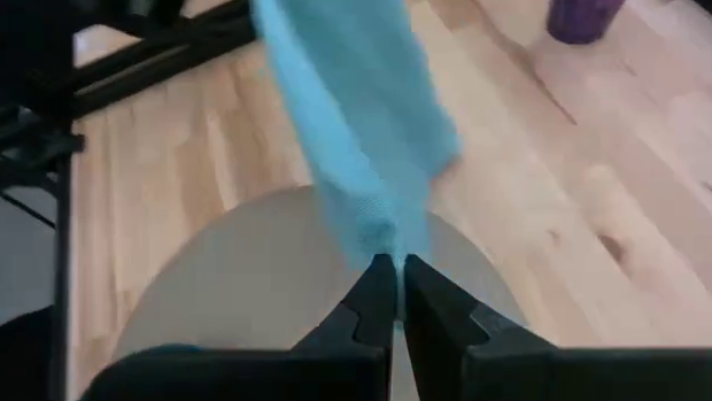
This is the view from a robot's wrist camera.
**Question:** Estimate the distance that separates the mat @ (x=254, y=284) and pixel (x=516, y=41).
**Answer:** roughly 0.381 m

**Question:** How much is the distance from pixel (x=268, y=194) to pixel (x=678, y=77)?
**Answer:** roughly 0.420 m

**Question:** Which is nearer to the camera, would you say: pixel (x=516, y=41) or the mat @ (x=254, y=284)?
**Answer:** the mat @ (x=254, y=284)

